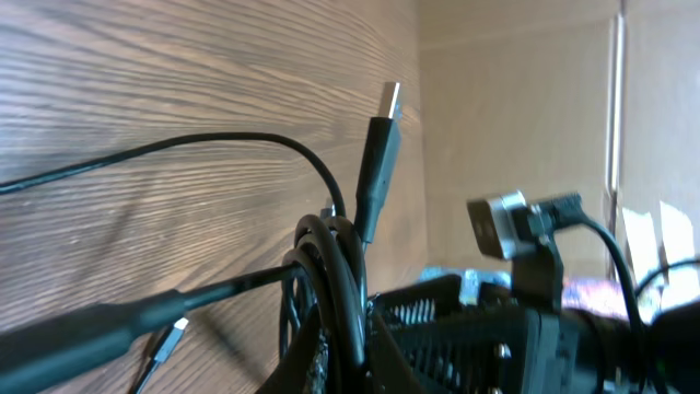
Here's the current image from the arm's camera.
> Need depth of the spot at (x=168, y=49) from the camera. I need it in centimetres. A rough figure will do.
25 centimetres.
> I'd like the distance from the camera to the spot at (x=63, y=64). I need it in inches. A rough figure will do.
7 inches.
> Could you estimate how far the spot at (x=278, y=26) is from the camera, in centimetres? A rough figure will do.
37 centimetres.
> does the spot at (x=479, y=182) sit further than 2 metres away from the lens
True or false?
False.
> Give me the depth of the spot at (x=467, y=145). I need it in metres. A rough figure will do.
0.92 metres.
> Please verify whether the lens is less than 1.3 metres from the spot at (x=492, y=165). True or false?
True.
